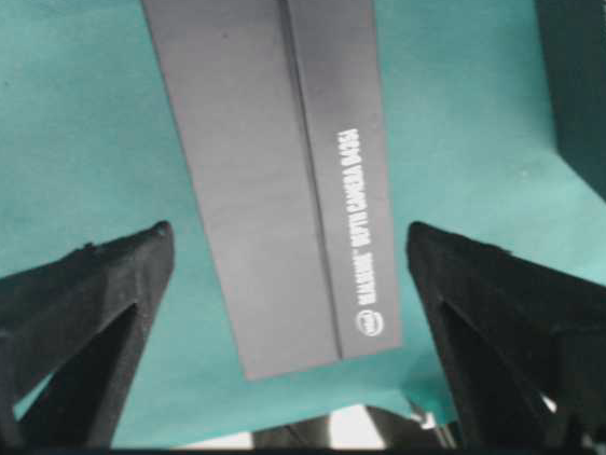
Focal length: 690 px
How far does the camera sit from the spot at pixel (526, 111) in millimeters? about 277 millimeters
What distance is the spot at pixel (9, 200) from the camera at in millimeters? about 251 millimeters
How far away from the viewer does the spot at pixel (188, 292) sit in millimeters? about 295 millimeters
is the camera less than 100 millimeters away from the spot at pixel (583, 83)
Yes or no? no
Order the spot at pixel (57, 177) and the spot at pixel (597, 4) by distance to the camera: which is closest? the spot at pixel (597, 4)
What's the depth of the spot at pixel (342, 350) in this frame in millimeters? about 205 millimeters
Length of the straight line joining the spot at pixel (188, 292) and the spot at pixel (342, 350) in millimeters? about 109 millimeters
How far is the spot at pixel (9, 200) from the spot at pixel (597, 4) in millimeters? about 211 millimeters
